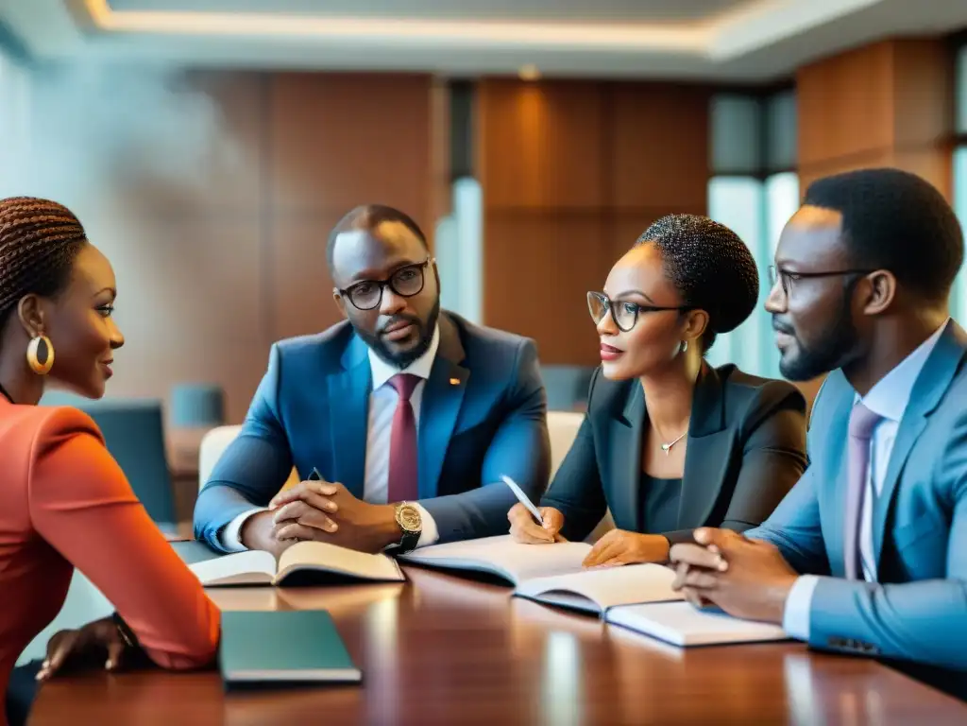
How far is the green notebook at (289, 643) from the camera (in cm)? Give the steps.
Edges: (220, 675), (361, 672)
Real size: about 15.5 cm
Size in pixels = sqrt((361 - 220)^2 + (675 - 672)^2) = 141 px
Focal length: about 1170 px
Distance from the camera = focal length * real size / size in pixels = 1170 * 15.5 / 141 = 128.6 cm
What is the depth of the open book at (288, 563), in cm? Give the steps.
Edges: (188, 566), (394, 559)
Real size: about 31.6 cm
Size in pixels = sqrt((394 - 188)^2 + (566 - 559)^2) = 206 px
Distance from the camera = focal length * real size / size in pixels = 1170 * 31.6 / 206 = 179.5 cm
